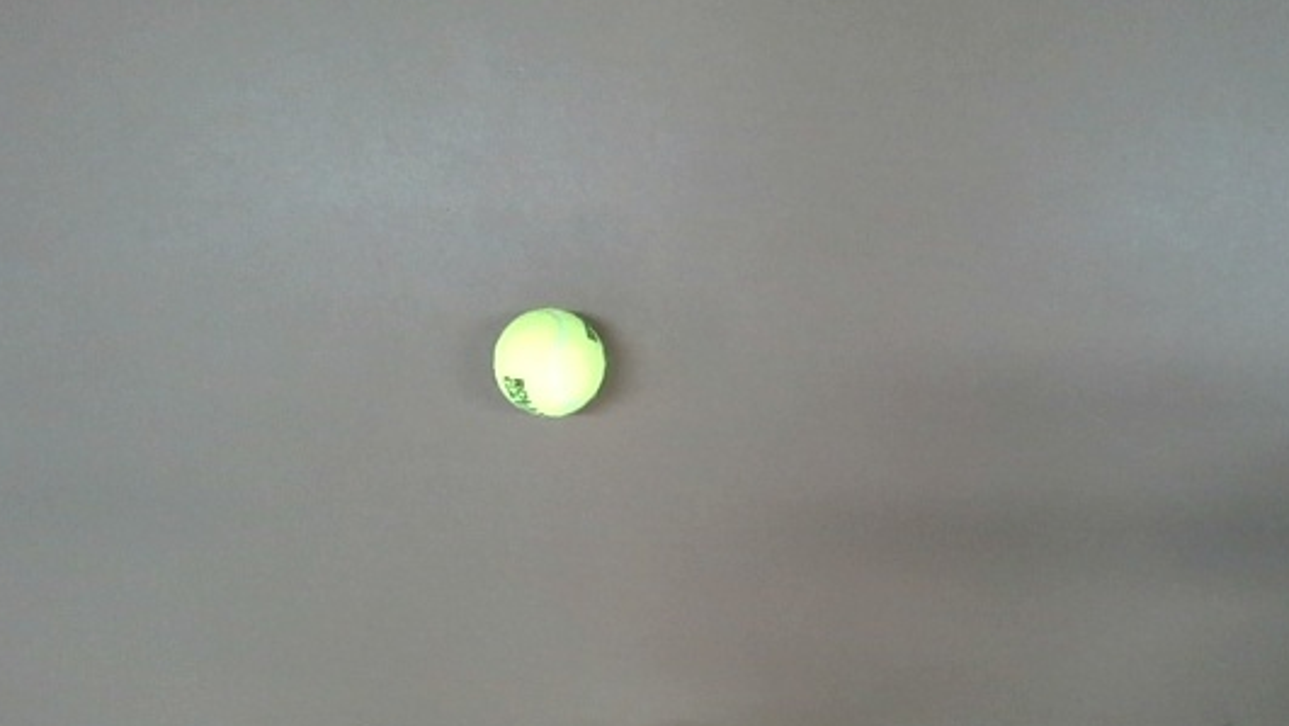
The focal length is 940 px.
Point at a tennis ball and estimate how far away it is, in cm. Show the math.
Location: (552, 360)
Opposite edges: (493, 363), (605, 363)
Size in pixels = 605 - 493 = 112 px
Real size: about 6.8 cm
Distance = focal length * real size / size in pixels = 940 * 6.8 / 112 = 57.1 cm
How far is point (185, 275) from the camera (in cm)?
61.4
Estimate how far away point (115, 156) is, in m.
0.600
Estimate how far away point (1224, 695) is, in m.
0.678
